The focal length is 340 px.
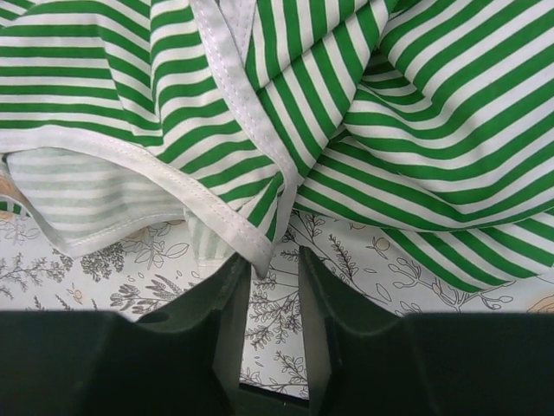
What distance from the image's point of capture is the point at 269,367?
210mm

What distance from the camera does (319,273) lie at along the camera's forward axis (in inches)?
4.27

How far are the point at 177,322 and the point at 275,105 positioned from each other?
95 mm

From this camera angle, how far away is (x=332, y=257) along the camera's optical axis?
0.186 meters

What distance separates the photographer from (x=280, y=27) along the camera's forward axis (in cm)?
12.0

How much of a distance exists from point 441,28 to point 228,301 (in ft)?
0.376

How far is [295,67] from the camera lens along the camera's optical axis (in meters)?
0.128

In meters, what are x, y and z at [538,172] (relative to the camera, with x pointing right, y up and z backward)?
(0.089, 0.013, -0.114)

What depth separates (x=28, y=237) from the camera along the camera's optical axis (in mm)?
286

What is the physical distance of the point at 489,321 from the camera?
1.33 inches

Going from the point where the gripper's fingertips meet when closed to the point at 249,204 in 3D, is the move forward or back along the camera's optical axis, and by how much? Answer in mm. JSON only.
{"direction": "back", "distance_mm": 20}

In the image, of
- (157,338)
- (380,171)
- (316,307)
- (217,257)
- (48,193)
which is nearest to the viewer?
(157,338)

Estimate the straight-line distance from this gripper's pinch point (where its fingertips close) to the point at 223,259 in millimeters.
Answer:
31

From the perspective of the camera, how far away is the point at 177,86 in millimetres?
130

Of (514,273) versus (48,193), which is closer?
(514,273)

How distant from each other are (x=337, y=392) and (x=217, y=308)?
32 millimetres

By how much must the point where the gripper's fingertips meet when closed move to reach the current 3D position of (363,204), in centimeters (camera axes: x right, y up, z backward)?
(3.9, 2.3, 0.0)

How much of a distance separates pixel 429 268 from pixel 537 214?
0.046m

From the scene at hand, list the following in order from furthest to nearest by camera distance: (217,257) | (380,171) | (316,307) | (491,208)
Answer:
(217,257), (380,171), (491,208), (316,307)

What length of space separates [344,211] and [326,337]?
9.7cm

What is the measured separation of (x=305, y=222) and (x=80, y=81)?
0.442 ft

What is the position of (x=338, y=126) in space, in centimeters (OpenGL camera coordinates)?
(2.7, 3.8, -15.0)

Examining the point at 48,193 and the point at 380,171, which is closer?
the point at 380,171

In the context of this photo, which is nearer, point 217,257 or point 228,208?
point 228,208

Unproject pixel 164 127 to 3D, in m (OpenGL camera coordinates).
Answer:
(-0.044, 0.033, -0.134)

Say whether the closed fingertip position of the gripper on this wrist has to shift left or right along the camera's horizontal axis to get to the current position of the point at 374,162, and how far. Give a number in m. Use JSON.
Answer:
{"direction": "right", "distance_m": 0.044}

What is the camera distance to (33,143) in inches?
7.30
